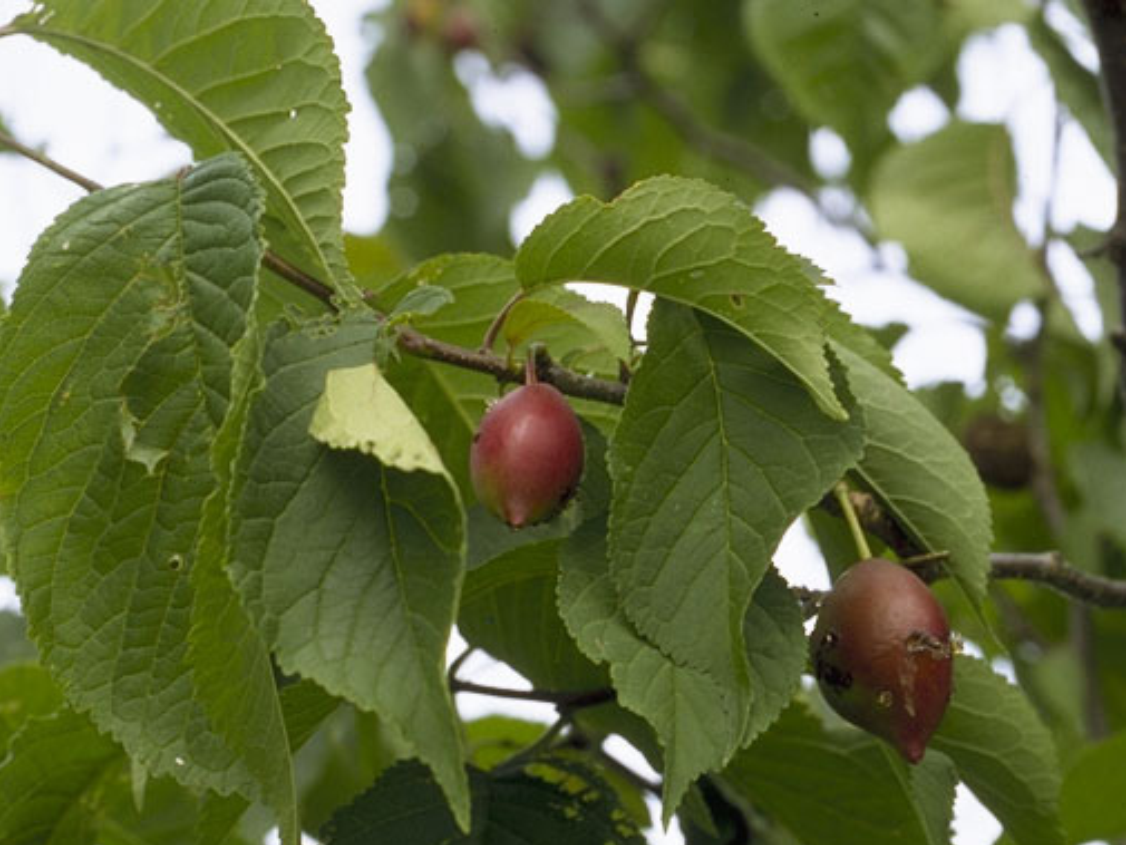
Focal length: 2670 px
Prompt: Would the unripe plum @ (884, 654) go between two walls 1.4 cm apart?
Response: No.

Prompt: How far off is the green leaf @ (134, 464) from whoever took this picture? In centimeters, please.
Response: 45.5 cm.

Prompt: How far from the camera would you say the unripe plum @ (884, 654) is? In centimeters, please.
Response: 45.5 cm.

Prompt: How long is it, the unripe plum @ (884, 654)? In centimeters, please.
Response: 3.5 cm.

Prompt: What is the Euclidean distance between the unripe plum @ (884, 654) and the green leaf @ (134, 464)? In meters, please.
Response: 0.132 m.

